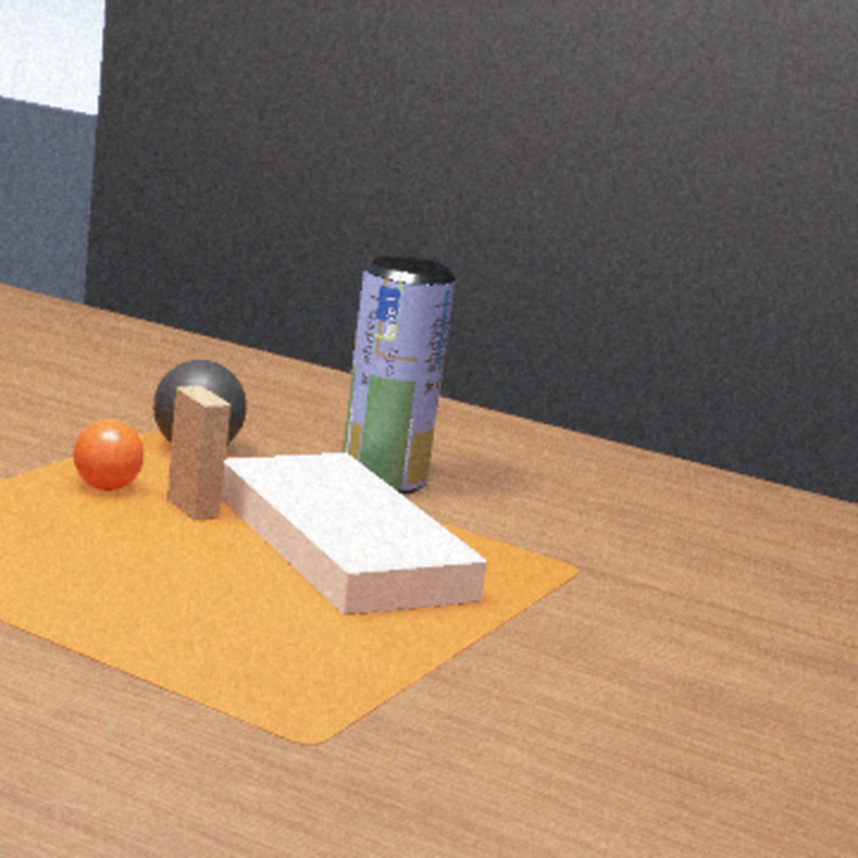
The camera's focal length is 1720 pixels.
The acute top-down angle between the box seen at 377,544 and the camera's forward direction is 31°.
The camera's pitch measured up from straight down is 73°.
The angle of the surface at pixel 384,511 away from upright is 90°.
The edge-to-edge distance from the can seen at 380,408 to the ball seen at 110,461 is 12 cm.
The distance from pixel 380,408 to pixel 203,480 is 12 cm.
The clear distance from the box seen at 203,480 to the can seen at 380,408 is 10 cm.
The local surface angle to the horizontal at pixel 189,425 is 90°.
